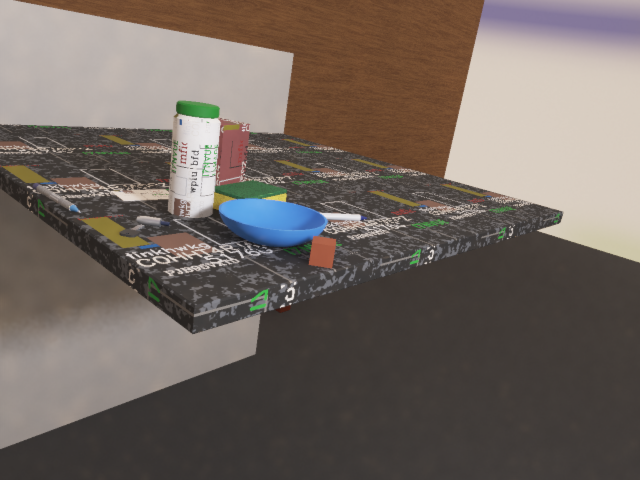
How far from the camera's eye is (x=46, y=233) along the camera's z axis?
1307 mm

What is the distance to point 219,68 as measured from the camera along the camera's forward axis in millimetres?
1519

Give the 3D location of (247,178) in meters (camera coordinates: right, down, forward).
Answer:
(-0.142, -0.120, 1.006)

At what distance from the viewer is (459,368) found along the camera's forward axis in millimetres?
2189

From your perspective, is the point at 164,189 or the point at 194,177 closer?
the point at 194,177

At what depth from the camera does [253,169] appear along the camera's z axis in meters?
1.10

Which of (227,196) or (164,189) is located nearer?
(227,196)

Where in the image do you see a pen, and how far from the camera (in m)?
(55, 198), 0.679 m

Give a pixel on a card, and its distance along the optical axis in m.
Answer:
[142,194], 0.783 m

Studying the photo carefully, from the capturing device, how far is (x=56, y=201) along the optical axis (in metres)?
0.68

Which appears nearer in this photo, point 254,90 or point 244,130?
point 244,130

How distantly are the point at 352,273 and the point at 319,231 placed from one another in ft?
0.22

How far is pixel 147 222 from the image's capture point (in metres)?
0.65

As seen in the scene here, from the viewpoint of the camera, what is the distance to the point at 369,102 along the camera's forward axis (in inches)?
170.25

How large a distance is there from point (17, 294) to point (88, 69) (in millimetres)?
591

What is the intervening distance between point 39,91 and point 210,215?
756mm

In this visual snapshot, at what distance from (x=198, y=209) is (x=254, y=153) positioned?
62.9 cm

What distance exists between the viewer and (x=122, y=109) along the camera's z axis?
134.7 cm

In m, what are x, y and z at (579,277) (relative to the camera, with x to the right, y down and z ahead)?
(1.849, 0.267, 3.667)
